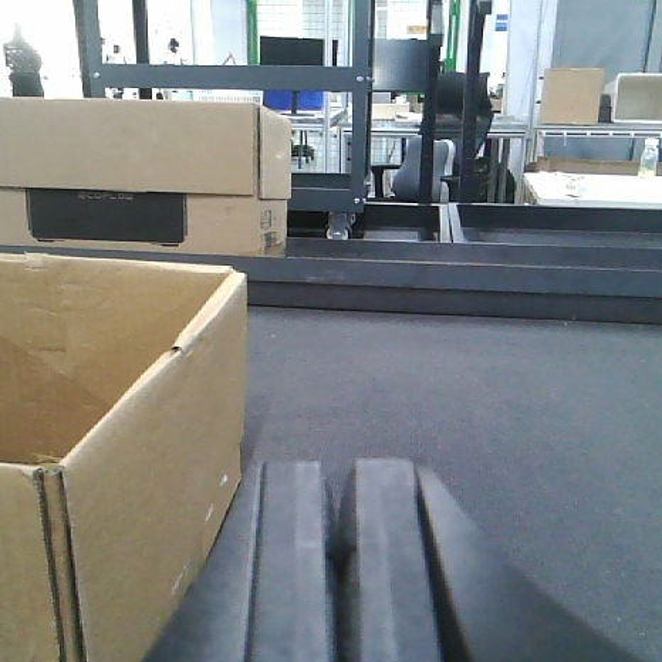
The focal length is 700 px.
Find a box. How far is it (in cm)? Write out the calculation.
Location: (97, 174)
Opposite edges: (116, 247), (120, 100)
Apparent size = sqrt((120 - 116)^2 + (247 - 100)^2) = 147 px
Actual size ≈ 21.8 cm
Distance = focal length * actual size / apparent size = 700 * 21.8 / 147 = 103.8 cm
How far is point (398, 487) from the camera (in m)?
0.099
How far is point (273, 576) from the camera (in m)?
0.081
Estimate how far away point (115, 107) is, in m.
1.012
